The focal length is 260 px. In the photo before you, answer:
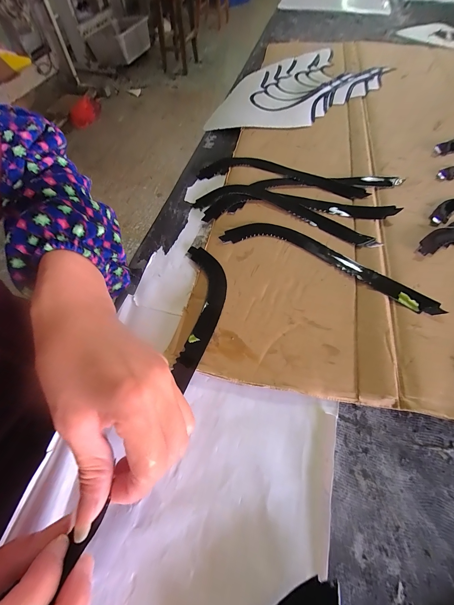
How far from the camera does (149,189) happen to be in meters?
1.609

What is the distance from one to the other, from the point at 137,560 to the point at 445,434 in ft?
0.778

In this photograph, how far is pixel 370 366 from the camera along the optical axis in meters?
0.215

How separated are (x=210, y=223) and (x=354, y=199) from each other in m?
0.177

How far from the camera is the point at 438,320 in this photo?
0.232 m

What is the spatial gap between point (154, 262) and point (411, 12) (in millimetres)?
1028

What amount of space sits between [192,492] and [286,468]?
6.9 cm

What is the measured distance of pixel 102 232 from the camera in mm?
220

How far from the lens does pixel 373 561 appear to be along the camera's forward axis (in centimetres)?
16.6

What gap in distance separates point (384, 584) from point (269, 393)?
0.129 metres

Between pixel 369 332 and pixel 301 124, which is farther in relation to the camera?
pixel 301 124

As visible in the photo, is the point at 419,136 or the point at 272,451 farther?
the point at 419,136

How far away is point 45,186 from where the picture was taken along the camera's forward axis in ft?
0.729

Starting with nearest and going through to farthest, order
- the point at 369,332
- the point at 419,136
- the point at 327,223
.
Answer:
1. the point at 369,332
2. the point at 327,223
3. the point at 419,136

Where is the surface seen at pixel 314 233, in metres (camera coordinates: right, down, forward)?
(0.098, -0.077, 0.292)

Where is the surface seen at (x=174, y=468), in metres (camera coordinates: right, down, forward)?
(-0.038, 0.122, 0.192)

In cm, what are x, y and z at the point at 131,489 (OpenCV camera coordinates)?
(-5.3, 10.3, 14.4)

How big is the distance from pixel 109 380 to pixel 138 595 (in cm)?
14.0

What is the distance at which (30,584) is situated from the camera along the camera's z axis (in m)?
0.117

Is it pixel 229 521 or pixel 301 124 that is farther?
pixel 301 124

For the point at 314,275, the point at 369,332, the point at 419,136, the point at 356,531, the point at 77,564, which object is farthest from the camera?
the point at 419,136

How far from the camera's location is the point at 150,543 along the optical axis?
171 millimetres

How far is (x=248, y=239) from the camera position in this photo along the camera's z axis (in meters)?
0.292
